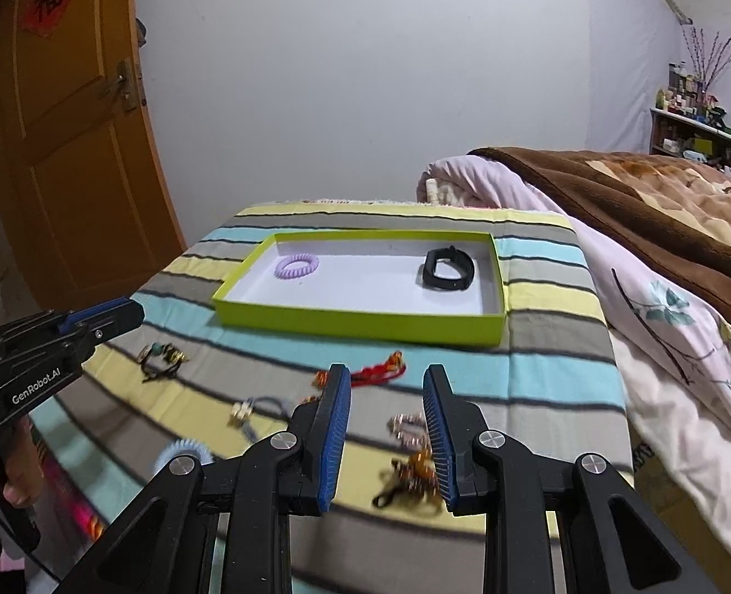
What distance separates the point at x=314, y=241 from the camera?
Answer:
That's 43.0cm.
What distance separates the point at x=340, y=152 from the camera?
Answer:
That's 134.4cm.
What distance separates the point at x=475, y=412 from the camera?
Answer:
That's 9.1cm.
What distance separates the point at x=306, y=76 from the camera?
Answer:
That's 113.2cm.
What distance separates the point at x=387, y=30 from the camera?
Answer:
That's 105.9cm.
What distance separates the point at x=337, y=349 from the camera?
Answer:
That's 29.8cm.
